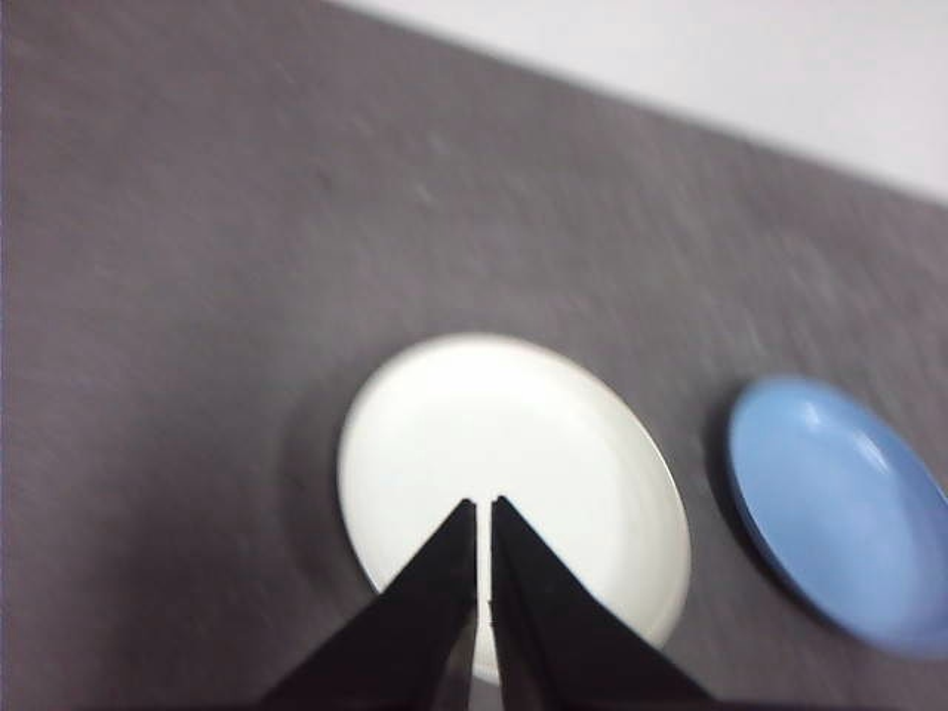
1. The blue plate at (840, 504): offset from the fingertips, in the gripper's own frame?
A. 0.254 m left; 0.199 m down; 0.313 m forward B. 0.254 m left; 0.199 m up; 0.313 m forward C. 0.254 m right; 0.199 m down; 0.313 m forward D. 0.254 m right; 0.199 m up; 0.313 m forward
C
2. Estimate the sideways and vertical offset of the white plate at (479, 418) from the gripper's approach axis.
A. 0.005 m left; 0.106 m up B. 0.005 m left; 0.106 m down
B
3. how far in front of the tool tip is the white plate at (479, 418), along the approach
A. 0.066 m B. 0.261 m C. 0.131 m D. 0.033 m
B
